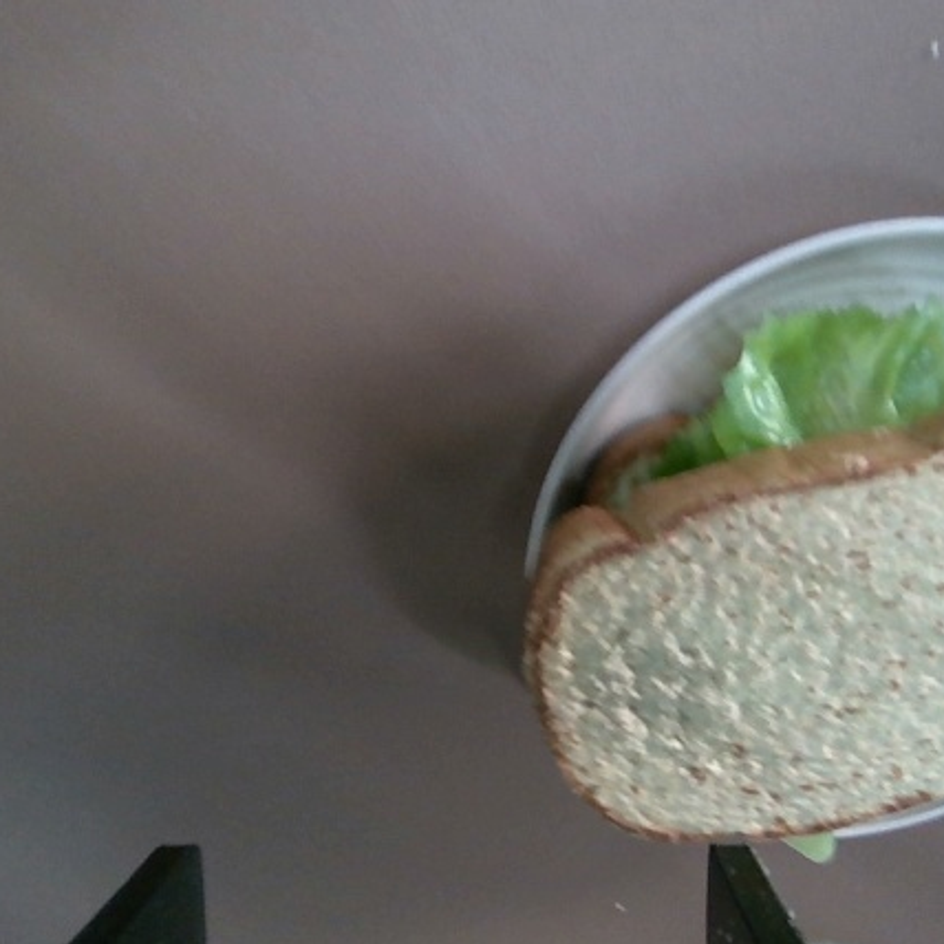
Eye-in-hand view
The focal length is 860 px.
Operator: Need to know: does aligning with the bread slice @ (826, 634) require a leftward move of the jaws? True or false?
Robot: False
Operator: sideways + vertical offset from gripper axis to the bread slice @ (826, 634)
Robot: 8.4 cm to the right, 3.6 cm up
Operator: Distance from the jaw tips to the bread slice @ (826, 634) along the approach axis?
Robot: Roughly 4.1 cm
